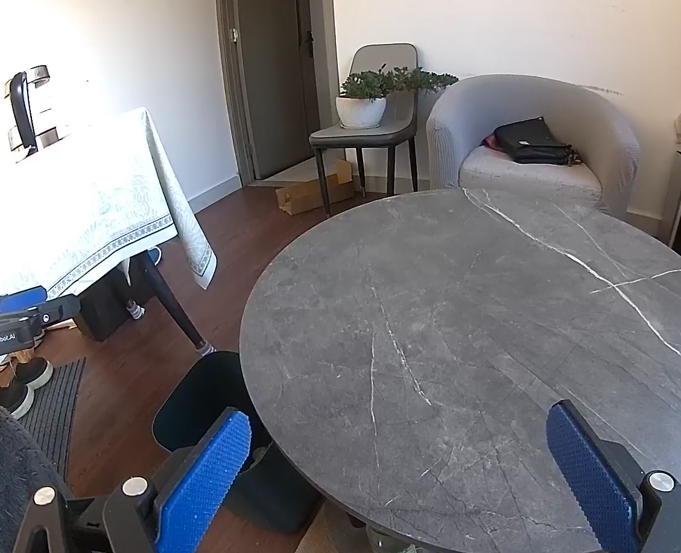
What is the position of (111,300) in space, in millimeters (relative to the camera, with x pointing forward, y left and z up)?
(1218, 880, -73)

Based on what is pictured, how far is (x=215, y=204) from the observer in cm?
234.2

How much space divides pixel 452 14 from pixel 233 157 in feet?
5.523

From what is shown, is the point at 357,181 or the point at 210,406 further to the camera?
the point at 357,181

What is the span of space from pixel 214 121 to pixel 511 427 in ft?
8.194

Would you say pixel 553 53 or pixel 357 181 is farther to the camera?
pixel 357 181

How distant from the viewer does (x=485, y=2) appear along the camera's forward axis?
48.72 inches

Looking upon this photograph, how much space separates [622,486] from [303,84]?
3.111 meters

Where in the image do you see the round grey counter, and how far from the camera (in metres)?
[493, 350], 0.240 metres

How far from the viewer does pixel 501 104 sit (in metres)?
1.329

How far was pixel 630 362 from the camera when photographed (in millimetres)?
201

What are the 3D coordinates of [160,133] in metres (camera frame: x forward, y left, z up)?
(1.894, 1.090, 0.843)

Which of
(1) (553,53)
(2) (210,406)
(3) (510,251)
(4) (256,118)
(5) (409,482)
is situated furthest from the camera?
(4) (256,118)

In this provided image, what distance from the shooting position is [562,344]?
232 millimetres

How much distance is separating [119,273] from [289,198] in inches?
41.79

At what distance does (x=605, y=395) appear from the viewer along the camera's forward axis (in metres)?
0.185

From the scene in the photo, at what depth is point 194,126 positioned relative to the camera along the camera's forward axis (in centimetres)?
208.4

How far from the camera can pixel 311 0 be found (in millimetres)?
2404
